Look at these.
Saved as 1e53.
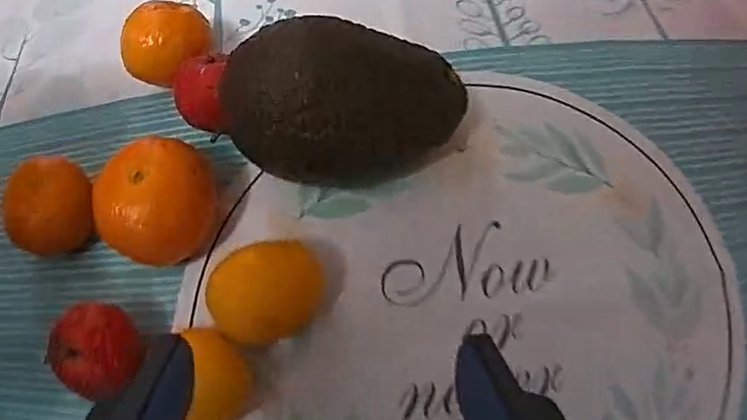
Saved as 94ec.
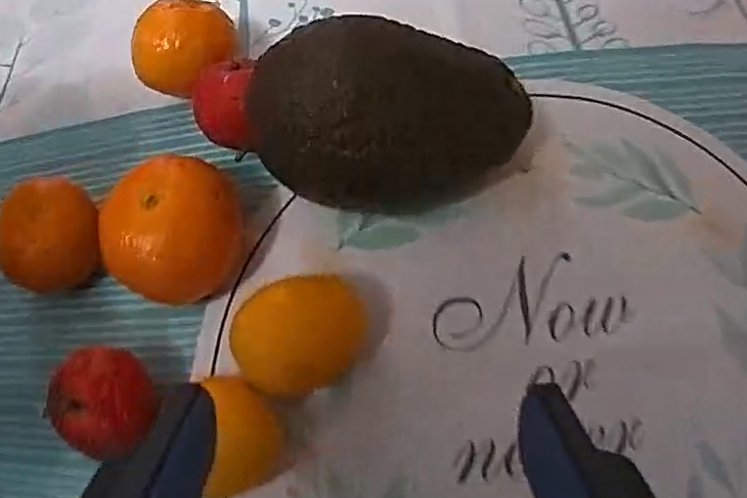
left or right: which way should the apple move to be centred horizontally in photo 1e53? Right
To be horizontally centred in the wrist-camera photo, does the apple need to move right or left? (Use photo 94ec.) Right
